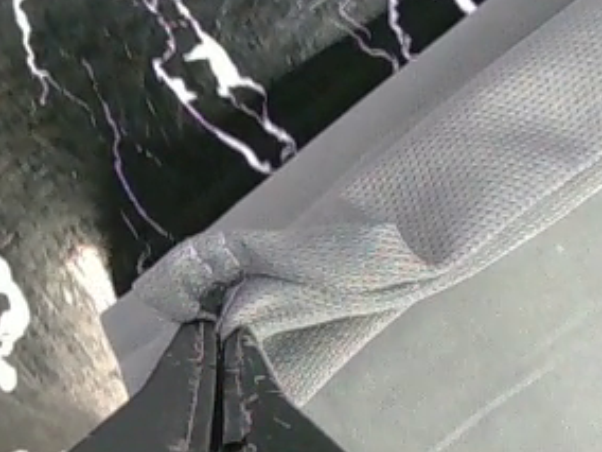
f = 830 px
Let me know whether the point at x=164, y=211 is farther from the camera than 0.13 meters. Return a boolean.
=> True
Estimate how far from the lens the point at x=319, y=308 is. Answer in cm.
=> Looks like 15.3 centimeters.
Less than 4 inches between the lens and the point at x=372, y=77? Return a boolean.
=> False
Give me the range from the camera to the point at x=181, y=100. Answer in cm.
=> About 22.8 centimeters from the camera.
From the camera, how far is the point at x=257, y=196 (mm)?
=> 234 millimeters or so.
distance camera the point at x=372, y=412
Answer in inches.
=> That's 10.1 inches.
